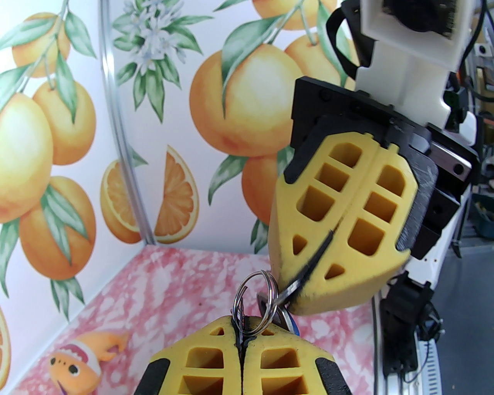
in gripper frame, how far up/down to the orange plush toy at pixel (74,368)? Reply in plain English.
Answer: The gripper's vertical error to the orange plush toy at pixel (74,368), expressed in its own frame, is 0.322 meters down.
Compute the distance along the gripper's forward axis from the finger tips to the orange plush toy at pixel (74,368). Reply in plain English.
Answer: The forward offset of the orange plush toy at pixel (74,368) from the gripper's fingertips along the tool axis is 0.083 meters.
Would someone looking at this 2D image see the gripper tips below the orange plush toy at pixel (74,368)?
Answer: No.
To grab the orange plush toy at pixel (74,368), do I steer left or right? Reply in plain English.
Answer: Aligning the TCP with the orange plush toy at pixel (74,368) requires a shift to the left.
